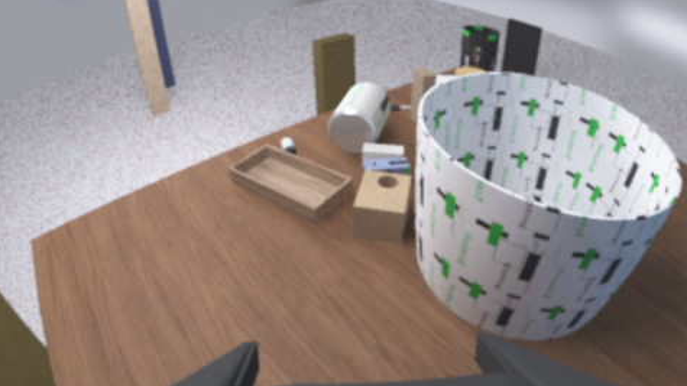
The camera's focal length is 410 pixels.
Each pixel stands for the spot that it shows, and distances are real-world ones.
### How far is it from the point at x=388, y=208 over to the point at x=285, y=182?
17.3cm.

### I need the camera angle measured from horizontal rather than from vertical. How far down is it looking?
38°.

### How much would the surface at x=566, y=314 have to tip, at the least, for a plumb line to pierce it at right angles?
84°.

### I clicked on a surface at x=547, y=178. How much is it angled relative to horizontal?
84°.

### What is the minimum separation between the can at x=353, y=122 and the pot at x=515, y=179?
12.9cm.

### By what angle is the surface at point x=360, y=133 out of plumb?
0°.

